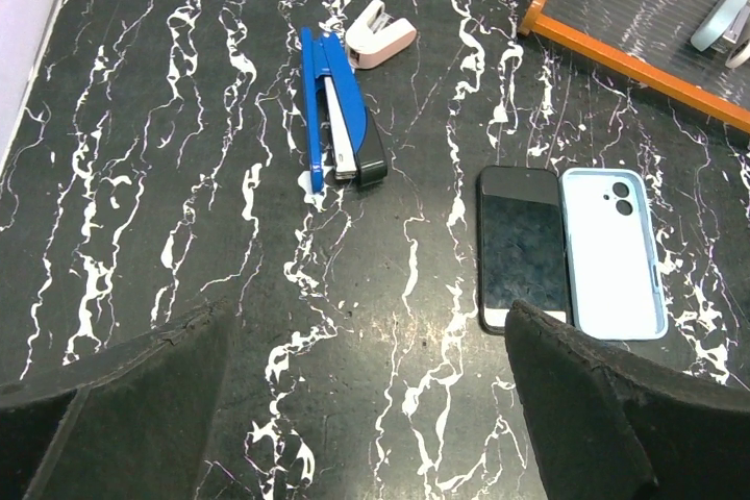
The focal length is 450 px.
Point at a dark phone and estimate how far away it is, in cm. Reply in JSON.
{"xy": [522, 250], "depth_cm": 37.8}
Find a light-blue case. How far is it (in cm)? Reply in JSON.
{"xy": [608, 254], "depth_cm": 38.6}
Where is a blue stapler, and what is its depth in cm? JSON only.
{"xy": [332, 103], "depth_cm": 38.3}
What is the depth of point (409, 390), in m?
0.346
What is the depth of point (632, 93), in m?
0.440
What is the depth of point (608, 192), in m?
0.403
